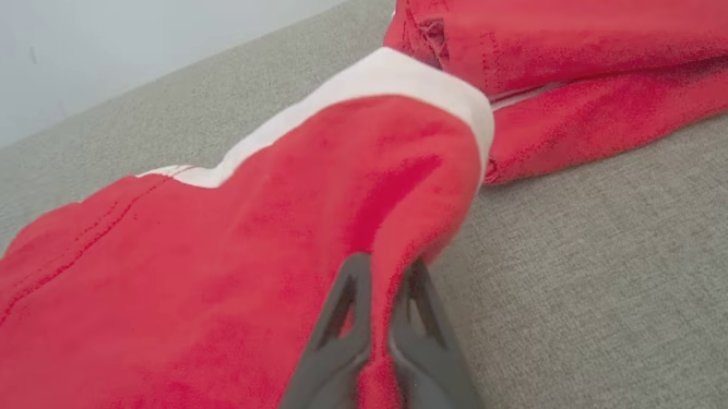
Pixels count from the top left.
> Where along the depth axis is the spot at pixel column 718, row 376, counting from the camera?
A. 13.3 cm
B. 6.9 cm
A.
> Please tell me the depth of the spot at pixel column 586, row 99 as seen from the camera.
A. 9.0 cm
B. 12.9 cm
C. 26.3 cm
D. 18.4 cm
D.
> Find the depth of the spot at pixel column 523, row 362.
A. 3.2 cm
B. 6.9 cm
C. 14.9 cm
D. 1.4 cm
C.
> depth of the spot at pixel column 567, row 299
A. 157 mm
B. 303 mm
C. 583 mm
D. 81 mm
A.
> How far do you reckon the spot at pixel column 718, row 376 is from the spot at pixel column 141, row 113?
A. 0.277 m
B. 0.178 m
A.
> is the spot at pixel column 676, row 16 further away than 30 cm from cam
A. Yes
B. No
B.
